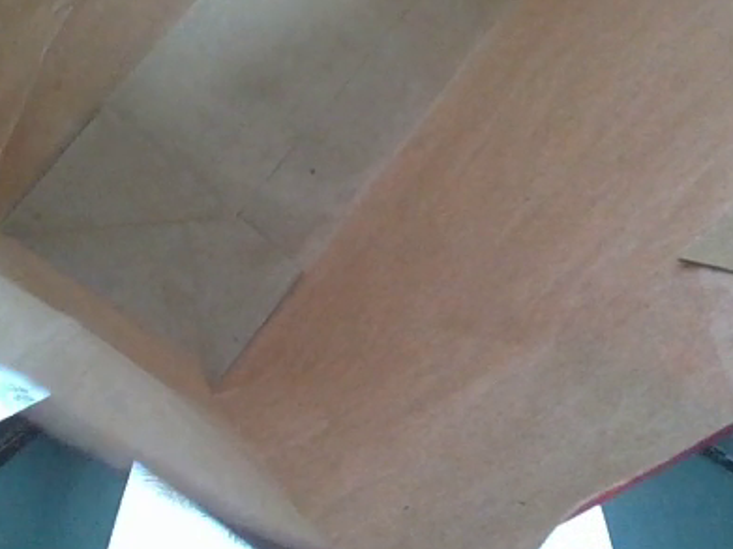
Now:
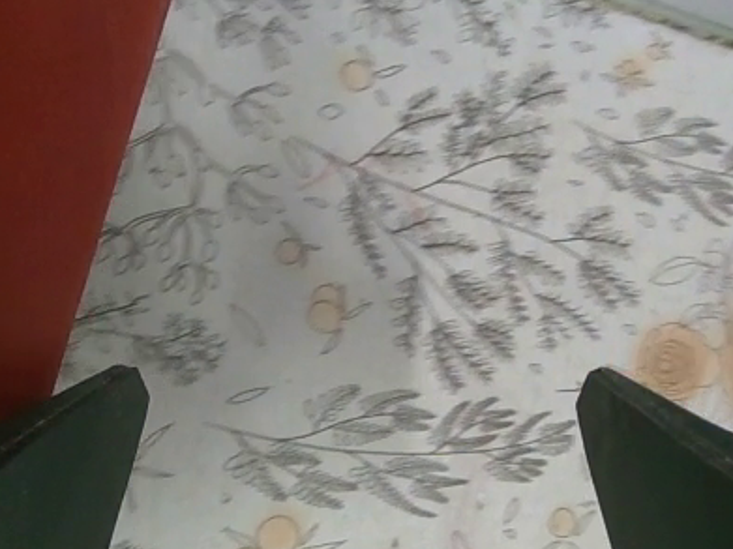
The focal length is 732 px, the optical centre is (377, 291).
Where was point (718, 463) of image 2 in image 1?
on the gripper
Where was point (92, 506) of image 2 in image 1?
on the gripper
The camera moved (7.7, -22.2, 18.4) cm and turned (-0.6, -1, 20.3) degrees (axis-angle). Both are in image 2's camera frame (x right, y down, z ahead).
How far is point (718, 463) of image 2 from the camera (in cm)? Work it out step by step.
In image 1: it moves with the camera, so can't triangulate
Depth by eye ~ 9.4 cm
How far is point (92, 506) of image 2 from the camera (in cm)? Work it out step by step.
In image 1: it moves with the camera, so can't triangulate
Depth by eye ~ 12.5 cm
